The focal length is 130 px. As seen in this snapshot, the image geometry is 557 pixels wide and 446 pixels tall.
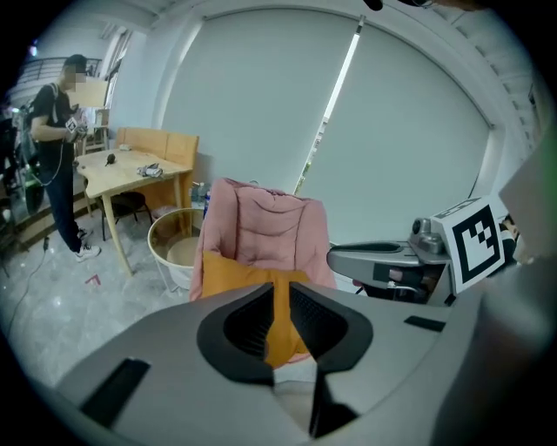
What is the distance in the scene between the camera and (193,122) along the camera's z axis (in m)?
1.006

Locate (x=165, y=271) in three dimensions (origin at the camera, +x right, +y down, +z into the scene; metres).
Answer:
(-0.905, 0.397, 0.815)

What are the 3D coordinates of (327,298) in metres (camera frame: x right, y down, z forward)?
(0.031, 0.050, 0.075)

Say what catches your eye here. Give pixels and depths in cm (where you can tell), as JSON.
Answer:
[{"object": "orange cushion", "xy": [281, 300], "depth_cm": 39.6}, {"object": "person", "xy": [57, 165]}]

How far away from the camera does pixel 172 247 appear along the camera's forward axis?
88.2 cm

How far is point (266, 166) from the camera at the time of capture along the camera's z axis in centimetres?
109.5

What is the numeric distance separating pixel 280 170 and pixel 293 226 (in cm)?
58.0

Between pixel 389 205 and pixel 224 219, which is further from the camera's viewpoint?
pixel 389 205

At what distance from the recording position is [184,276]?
28.78 inches

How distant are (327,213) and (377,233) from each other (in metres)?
0.544

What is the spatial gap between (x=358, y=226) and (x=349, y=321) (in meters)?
1.243

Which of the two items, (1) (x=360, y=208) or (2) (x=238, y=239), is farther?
(1) (x=360, y=208)

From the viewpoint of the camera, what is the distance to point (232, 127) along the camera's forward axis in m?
0.988

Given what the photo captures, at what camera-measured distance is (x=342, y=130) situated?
2.627ft

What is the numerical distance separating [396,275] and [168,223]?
157.7 cm

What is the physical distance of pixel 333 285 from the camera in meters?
0.597

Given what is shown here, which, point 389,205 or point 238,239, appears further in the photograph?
point 389,205

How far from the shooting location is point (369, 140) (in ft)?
2.570
